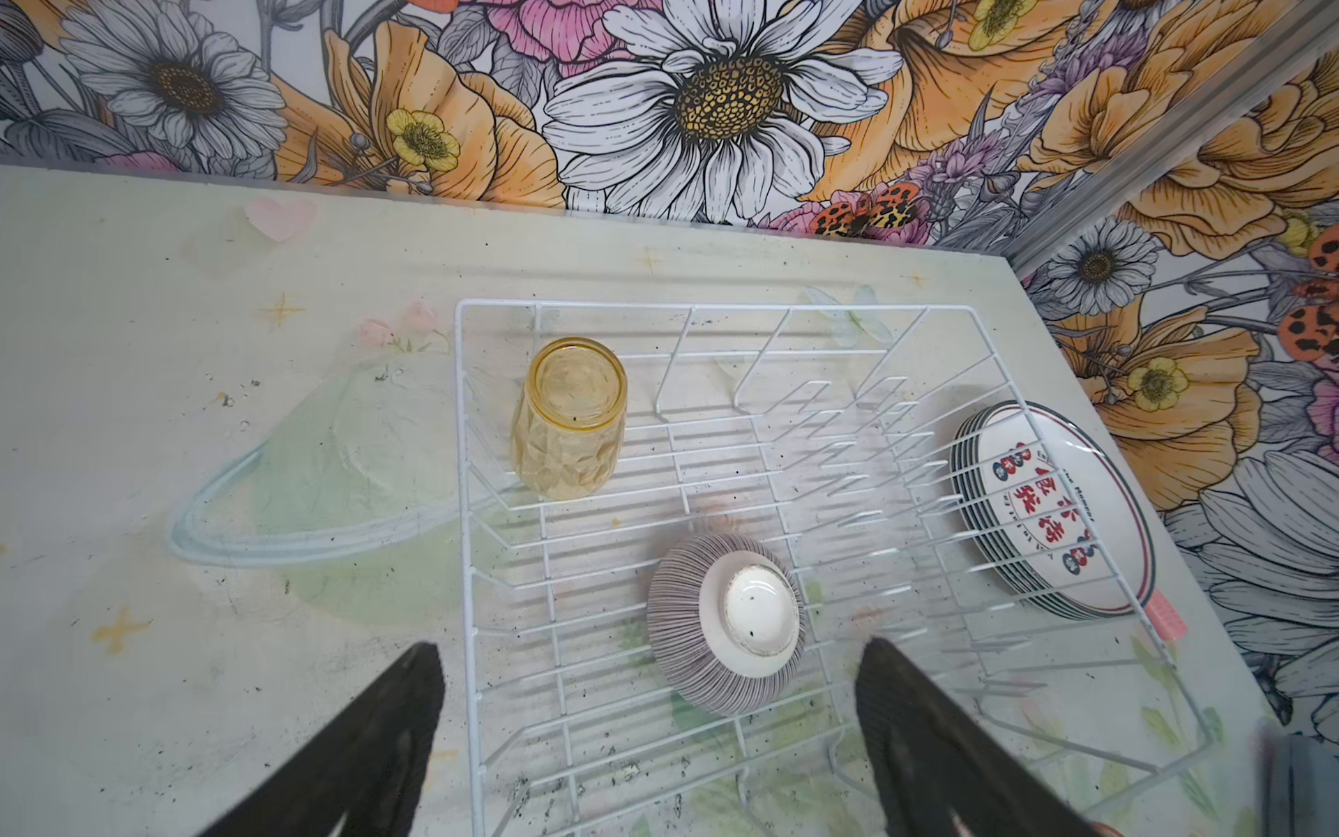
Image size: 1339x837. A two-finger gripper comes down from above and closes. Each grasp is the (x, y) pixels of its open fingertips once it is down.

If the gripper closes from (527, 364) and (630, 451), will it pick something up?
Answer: Yes

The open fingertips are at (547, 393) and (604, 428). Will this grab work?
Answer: No

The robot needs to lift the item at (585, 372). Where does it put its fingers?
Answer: [[507, 398], [637, 434]]

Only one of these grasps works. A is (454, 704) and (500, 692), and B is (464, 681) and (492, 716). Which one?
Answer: A

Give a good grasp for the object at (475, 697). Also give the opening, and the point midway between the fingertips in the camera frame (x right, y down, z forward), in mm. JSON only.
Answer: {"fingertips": [[446, 721], [510, 701]], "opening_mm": 29, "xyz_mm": [-84, 139, 227]}

